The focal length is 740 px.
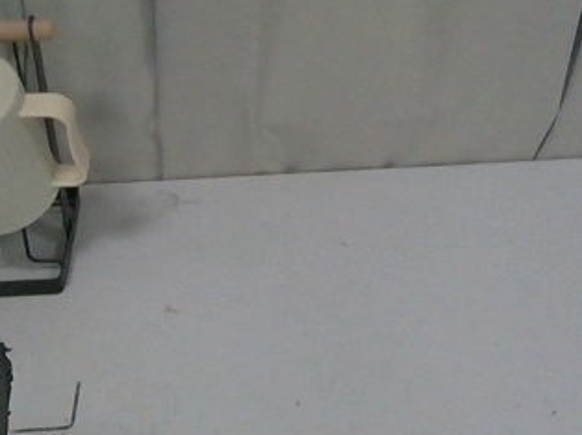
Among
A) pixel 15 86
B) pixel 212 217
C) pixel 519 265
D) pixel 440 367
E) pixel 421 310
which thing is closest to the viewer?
pixel 15 86

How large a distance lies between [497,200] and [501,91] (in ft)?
0.296

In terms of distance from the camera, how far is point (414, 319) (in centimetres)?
50.4

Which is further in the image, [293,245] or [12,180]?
[293,245]

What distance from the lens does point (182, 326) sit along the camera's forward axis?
48.7 centimetres

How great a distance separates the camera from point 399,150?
2.145 ft

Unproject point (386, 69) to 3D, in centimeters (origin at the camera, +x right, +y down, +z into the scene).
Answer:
(7.5, -11.8, 59.1)

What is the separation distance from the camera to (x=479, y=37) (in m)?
0.580

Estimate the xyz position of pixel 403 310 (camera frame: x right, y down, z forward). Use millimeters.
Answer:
(74, 62, 511)

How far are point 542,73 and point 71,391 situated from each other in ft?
1.426

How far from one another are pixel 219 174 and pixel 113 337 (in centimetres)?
21.2

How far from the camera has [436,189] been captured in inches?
25.27

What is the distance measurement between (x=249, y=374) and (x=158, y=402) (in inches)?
2.28

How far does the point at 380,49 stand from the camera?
1.897 feet

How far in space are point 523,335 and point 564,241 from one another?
0.122 m

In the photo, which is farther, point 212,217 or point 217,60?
point 212,217

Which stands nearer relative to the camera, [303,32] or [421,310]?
[421,310]

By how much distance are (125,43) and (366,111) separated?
206 mm

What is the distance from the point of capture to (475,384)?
17.97 inches

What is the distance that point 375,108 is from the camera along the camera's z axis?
0.617 m

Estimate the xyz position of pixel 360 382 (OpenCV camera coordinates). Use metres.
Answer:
(0.041, 0.098, 0.453)

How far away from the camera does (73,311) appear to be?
495mm

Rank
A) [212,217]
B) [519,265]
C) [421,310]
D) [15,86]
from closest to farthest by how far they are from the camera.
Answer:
1. [15,86]
2. [421,310]
3. [519,265]
4. [212,217]
